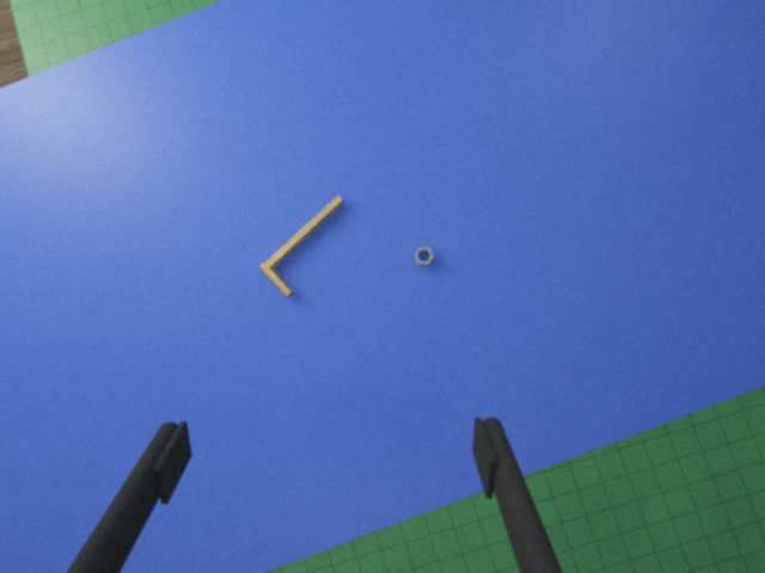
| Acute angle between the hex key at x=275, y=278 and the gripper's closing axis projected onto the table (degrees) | 43 |
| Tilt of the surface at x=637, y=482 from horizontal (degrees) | 0 |
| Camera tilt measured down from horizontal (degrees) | 84 |
